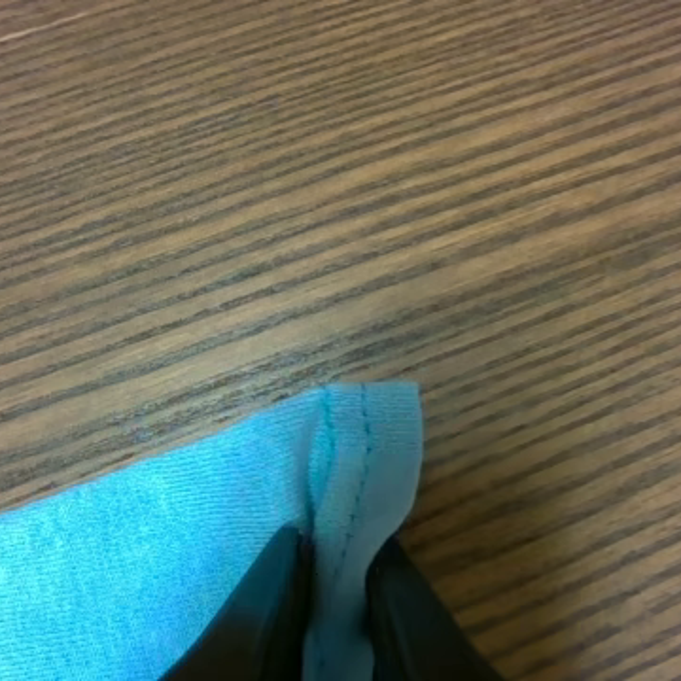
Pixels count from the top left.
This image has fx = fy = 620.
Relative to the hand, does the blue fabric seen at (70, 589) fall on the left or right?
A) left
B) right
A
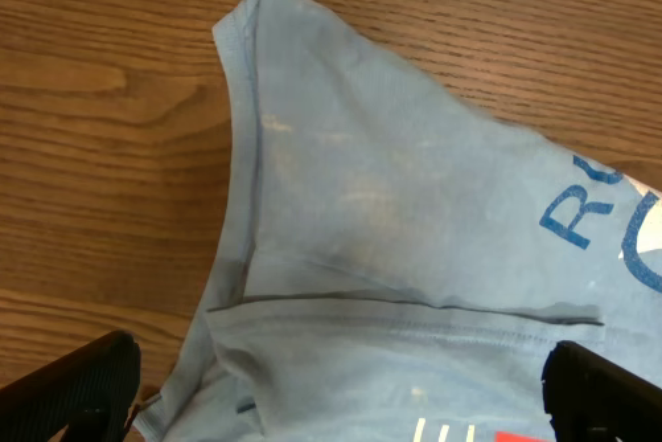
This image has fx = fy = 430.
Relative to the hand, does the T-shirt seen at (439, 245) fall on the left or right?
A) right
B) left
A
